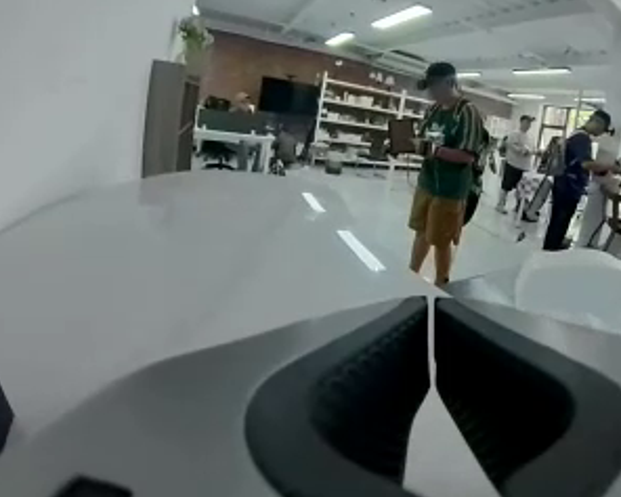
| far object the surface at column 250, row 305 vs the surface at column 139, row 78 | The surface at column 139, row 78. |
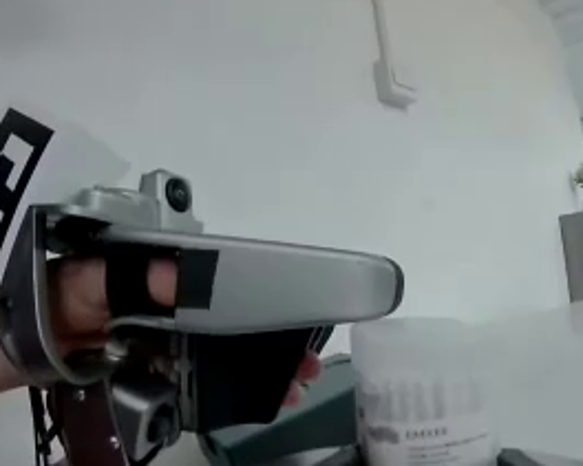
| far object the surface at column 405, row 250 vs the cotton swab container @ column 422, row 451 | The surface at column 405, row 250. |
